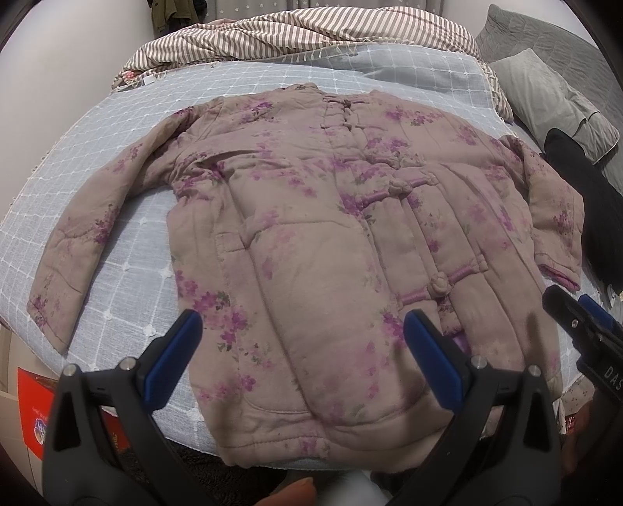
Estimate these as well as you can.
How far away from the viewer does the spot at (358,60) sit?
53.7 cm
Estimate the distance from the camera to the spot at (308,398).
14.0 cm
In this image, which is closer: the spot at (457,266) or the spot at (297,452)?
the spot at (297,452)
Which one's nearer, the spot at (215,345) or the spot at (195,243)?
the spot at (215,345)
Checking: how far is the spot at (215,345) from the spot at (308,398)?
8.5 cm
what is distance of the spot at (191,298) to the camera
19.3 cm
